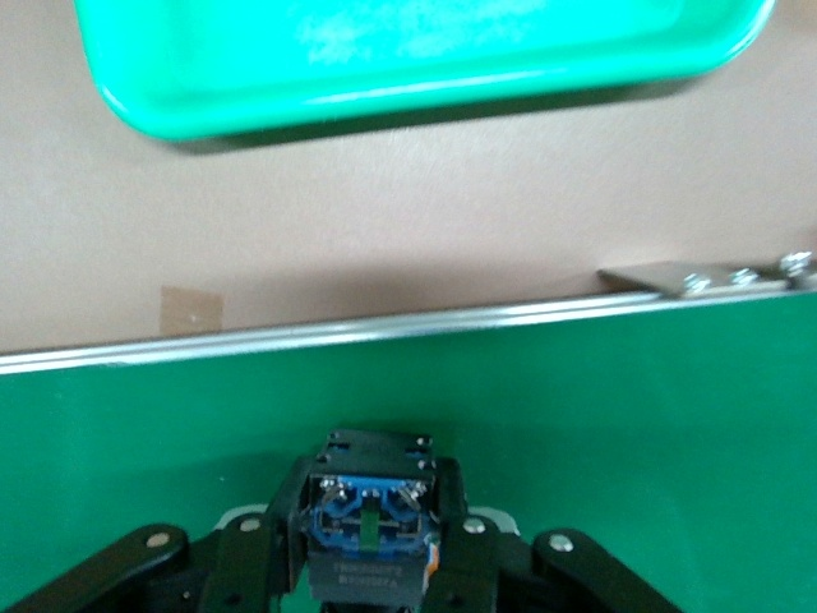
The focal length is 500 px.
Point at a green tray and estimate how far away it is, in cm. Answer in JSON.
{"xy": [188, 69], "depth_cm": 20.6}
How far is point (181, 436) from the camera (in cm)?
16.4
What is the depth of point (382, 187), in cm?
21.5
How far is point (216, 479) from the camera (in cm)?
16.6
